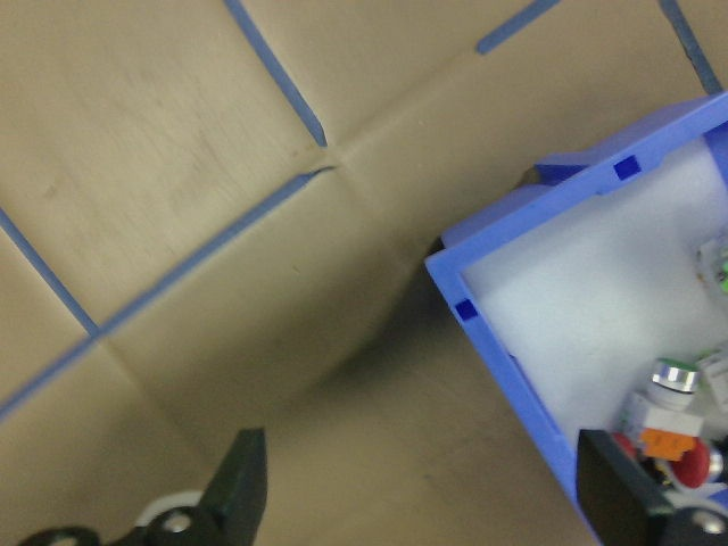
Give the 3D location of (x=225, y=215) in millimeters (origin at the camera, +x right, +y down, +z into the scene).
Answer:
(-108, -44, 396)

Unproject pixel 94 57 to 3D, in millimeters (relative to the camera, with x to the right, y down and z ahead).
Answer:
(-197, -155, 378)

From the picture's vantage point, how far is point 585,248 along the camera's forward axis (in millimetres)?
371

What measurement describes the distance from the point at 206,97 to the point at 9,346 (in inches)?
10.35

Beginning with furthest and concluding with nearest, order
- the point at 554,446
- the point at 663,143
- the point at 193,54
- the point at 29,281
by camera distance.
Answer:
1. the point at 29,281
2. the point at 193,54
3. the point at 554,446
4. the point at 663,143

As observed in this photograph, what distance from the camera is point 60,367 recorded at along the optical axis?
1.414 feet

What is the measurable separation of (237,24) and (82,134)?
14.2 cm

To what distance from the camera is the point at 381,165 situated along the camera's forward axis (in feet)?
1.25

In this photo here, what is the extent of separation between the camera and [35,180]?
400 millimetres

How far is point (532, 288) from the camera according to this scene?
37.8cm

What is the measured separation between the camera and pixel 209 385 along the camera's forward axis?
0.42m

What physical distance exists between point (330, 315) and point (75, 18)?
28.1 cm

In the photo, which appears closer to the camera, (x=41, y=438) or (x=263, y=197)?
(x=263, y=197)

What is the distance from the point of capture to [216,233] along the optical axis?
0.40 m

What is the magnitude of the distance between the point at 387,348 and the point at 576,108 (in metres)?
0.22

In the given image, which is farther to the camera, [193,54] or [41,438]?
[41,438]

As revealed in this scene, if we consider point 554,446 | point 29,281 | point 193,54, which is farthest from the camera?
point 29,281

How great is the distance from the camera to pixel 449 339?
0.40m

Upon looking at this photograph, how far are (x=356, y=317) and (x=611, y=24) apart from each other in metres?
0.27

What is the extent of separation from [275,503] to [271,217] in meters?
0.24

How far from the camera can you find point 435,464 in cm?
42.5

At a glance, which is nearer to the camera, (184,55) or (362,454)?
(184,55)

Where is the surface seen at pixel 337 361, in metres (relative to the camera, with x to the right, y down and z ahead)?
(-0.025, 0.069, 0.414)
